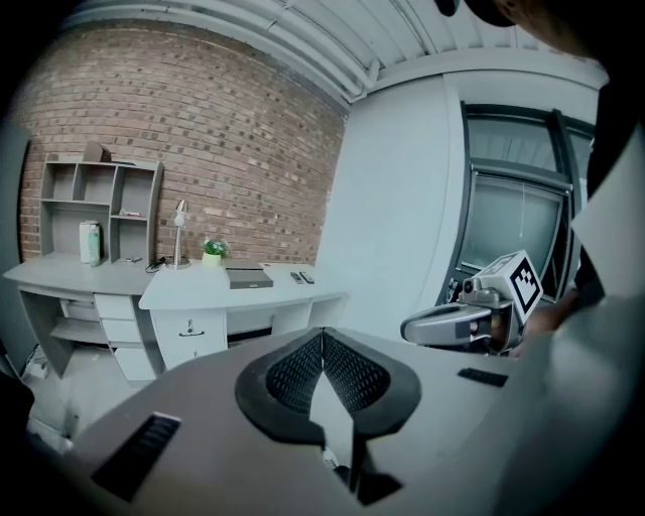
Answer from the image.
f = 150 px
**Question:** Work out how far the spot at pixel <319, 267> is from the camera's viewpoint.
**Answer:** The spot at pixel <319, 267> sits about 159.3 cm away.

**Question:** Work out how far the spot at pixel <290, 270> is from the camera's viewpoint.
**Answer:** The spot at pixel <290, 270> sits about 122.9 cm away.

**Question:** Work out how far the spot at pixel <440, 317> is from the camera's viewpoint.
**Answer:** The spot at pixel <440, 317> sits about 14.0 cm away.

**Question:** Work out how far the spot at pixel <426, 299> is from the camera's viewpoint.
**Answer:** The spot at pixel <426, 299> sits about 89.3 cm away.

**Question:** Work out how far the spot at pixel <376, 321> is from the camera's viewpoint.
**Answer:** The spot at pixel <376, 321> sits about 112.9 cm away.

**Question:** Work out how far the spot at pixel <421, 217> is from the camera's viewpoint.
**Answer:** The spot at pixel <421, 217> sits about 93.4 cm away.

